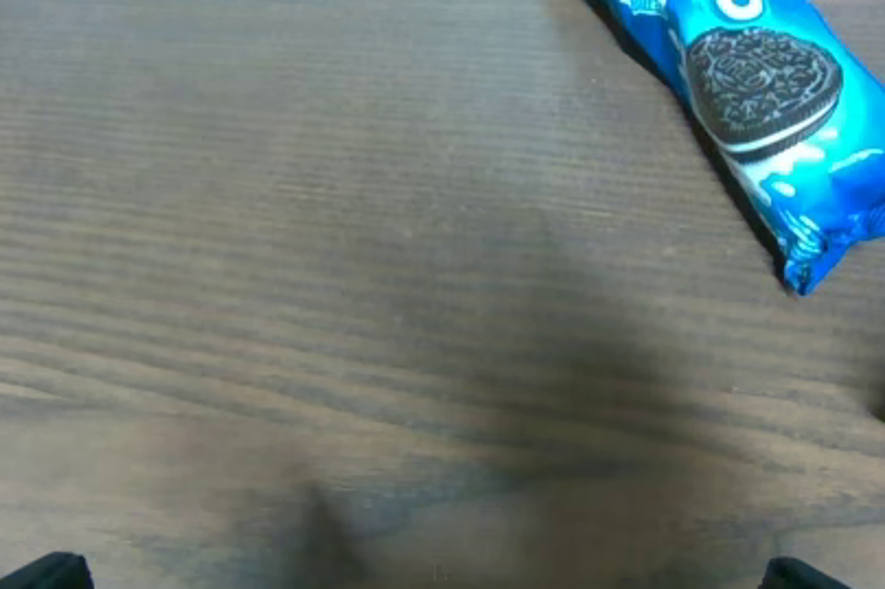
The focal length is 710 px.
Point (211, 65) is 0.0 cm above the work surface.
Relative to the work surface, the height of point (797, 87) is 3.8 cm.
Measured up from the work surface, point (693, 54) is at 2.9 cm.
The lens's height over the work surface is 17.8 cm.
